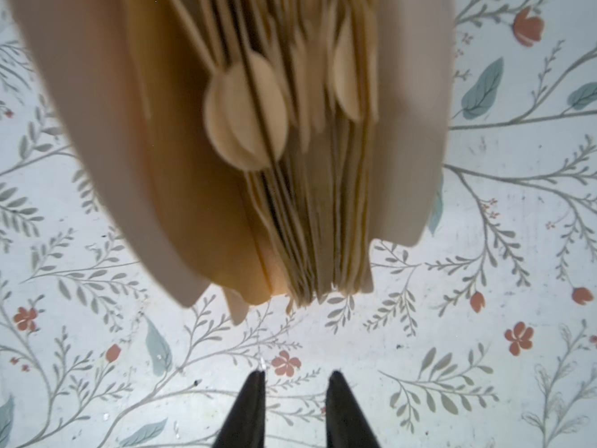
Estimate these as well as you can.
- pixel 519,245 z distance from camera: 16 cm
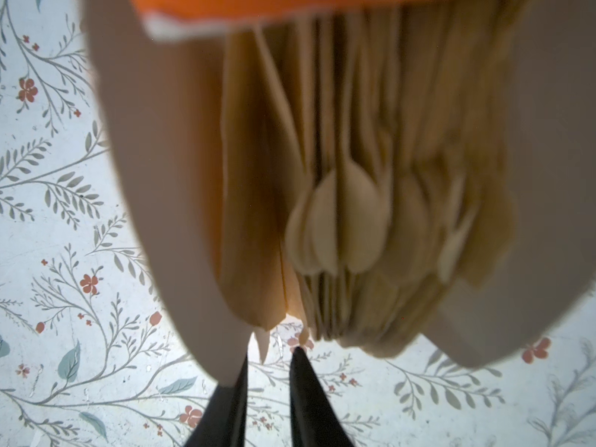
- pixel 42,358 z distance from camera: 16 cm
